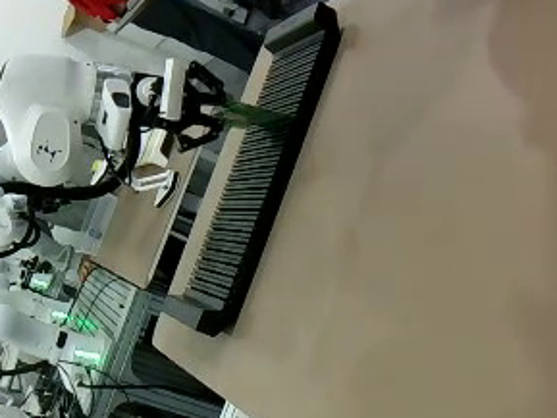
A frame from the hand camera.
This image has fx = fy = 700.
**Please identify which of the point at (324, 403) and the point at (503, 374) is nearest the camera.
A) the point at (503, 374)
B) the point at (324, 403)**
A)

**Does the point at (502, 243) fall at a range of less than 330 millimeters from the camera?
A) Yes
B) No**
B)

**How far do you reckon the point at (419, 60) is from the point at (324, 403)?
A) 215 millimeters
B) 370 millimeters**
B)

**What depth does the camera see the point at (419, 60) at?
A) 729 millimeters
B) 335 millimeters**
A)

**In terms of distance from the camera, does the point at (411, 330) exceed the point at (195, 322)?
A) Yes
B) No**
B)

